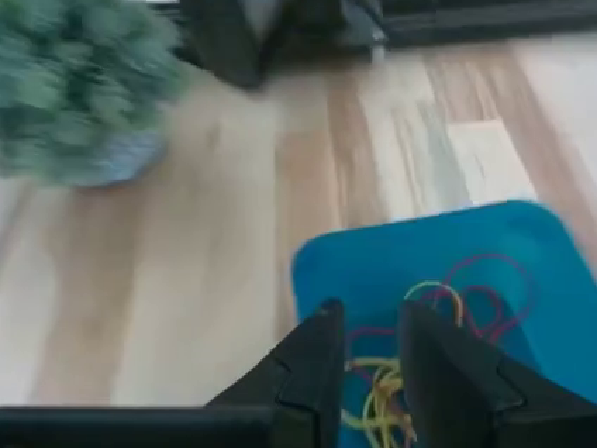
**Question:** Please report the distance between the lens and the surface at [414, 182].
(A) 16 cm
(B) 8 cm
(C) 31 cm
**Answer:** (C)

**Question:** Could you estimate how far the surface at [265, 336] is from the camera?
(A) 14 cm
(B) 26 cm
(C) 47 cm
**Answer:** (B)

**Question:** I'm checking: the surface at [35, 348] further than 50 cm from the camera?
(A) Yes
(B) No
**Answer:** (B)

